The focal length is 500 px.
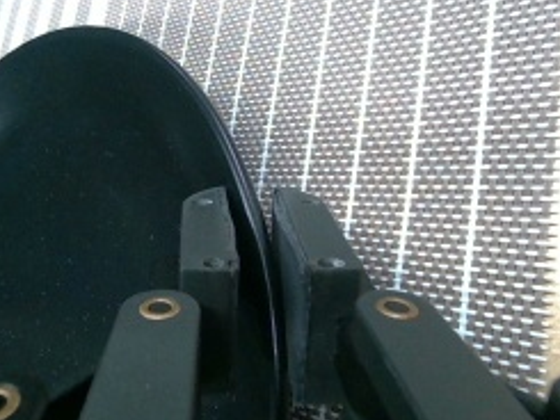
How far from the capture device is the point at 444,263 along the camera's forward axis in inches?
4.04

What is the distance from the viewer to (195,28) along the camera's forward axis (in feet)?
0.52

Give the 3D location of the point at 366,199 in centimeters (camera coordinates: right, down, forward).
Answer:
(1.9, -0.2, 11.4)

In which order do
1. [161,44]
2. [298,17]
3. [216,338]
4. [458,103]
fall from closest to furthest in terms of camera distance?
[216,338], [458,103], [298,17], [161,44]

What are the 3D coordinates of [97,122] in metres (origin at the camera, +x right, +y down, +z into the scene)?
(-0.060, -0.029, 0.156)

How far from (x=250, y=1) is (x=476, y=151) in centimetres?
8.1

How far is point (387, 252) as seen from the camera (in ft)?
0.36

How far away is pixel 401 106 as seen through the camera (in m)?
0.11

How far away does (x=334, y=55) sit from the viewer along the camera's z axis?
4.98 inches

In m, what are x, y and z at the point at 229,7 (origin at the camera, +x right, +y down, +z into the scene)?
(-0.016, -0.062, 0.151)

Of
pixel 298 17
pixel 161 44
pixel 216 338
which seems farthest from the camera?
pixel 161 44

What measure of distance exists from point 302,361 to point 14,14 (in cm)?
24.6

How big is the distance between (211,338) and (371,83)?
7.4cm

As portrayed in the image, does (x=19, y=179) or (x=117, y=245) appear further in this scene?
(x=19, y=179)

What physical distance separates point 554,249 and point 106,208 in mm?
119

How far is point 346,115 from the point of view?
0.12 metres

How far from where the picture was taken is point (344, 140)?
0.12 m

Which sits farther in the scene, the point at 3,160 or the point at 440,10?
the point at 3,160

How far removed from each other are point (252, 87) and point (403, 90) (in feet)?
0.14

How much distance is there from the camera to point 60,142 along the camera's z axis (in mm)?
167

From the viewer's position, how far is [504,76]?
10.4 cm

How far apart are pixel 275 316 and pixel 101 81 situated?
0.333 feet

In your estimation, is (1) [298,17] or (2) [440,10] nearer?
(2) [440,10]
